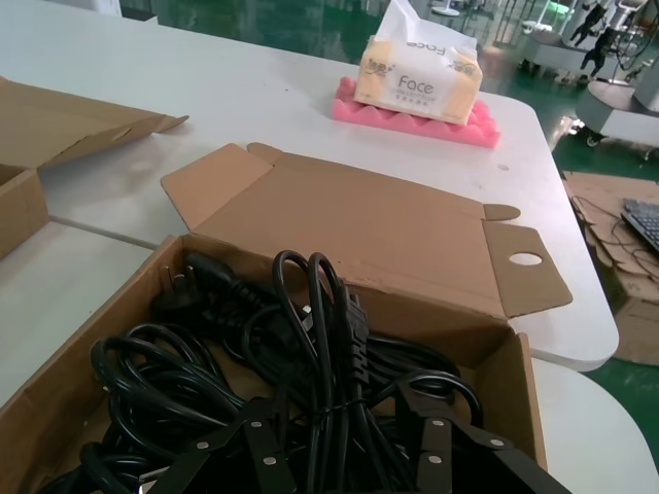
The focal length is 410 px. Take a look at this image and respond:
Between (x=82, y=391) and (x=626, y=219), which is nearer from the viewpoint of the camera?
(x=82, y=391)

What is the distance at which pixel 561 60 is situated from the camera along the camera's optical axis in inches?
103.66

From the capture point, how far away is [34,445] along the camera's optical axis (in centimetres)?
19.6

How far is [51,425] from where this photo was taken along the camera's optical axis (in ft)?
0.667

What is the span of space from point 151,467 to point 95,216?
0.845 feet

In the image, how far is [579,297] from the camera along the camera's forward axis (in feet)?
1.149

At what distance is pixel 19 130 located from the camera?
0.430m

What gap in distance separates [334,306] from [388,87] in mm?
390

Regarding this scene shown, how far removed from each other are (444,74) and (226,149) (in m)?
0.293

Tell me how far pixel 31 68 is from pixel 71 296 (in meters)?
0.480

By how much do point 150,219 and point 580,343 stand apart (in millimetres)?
378

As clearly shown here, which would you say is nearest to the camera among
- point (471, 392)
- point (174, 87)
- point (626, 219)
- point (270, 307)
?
point (471, 392)

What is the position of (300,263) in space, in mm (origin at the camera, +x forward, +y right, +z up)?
(256, -20, -9)

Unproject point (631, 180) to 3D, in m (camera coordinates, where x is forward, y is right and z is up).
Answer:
(1.331, 1.003, 0.229)

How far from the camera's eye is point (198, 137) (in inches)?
19.16

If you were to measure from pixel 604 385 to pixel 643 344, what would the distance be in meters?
0.152

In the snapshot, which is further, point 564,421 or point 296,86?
point 296,86

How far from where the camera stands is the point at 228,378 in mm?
257

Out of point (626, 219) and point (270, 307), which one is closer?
point (270, 307)

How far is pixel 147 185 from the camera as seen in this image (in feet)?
1.327

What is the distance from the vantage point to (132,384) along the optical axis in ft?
0.580

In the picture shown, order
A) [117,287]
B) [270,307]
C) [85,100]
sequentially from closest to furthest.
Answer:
[270,307] → [117,287] → [85,100]

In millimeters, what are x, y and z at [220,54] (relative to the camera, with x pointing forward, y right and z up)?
(716, -197, 349)
